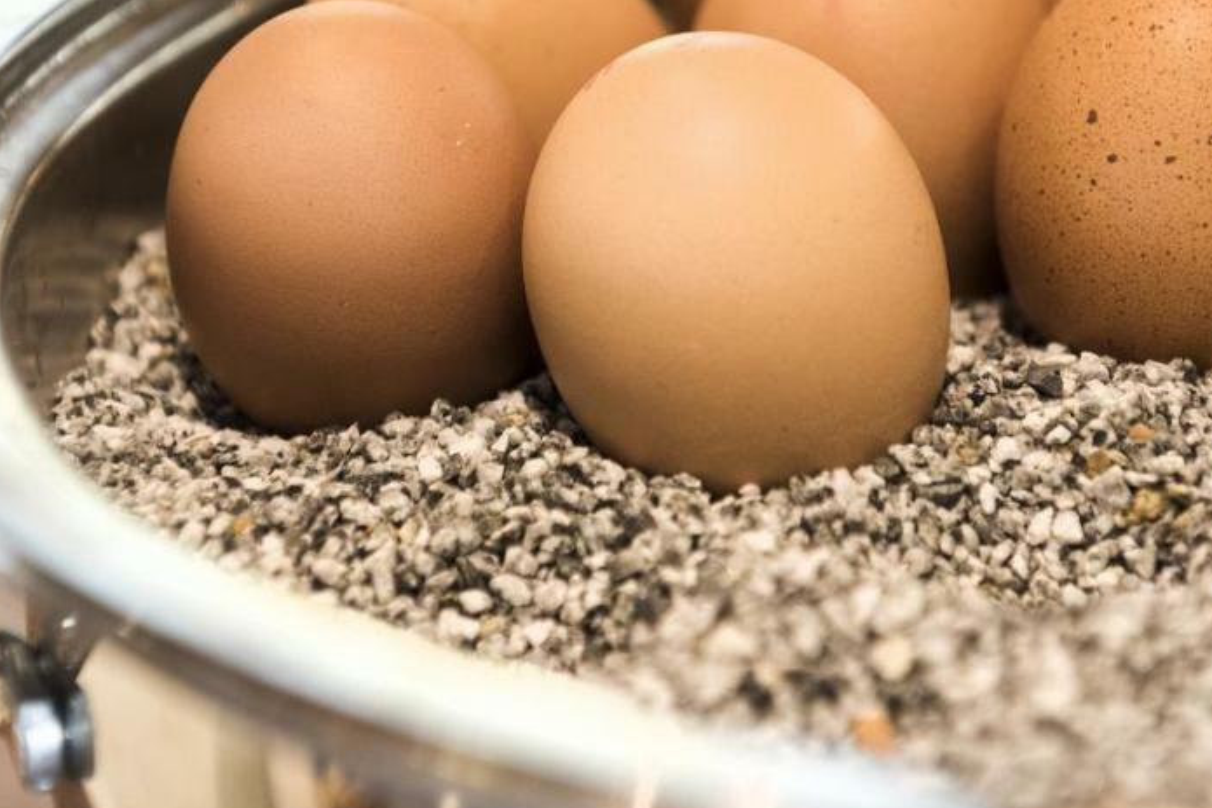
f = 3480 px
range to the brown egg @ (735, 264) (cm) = 36.1
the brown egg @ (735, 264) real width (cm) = 4.4
